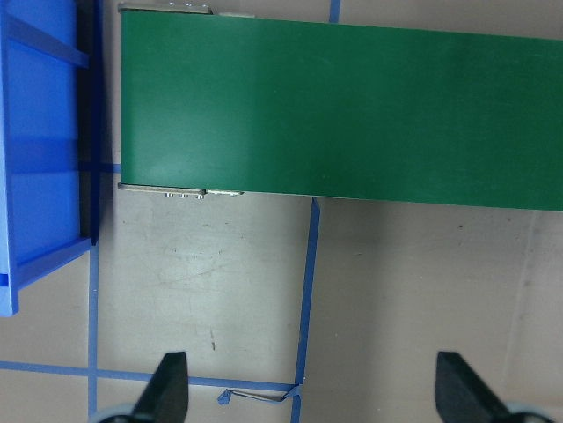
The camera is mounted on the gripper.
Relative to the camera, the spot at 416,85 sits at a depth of 361 millimeters.
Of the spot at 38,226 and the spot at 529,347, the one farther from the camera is the spot at 529,347.
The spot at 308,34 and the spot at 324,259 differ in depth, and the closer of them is the spot at 308,34.
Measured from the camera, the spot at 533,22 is 416 millimeters away.
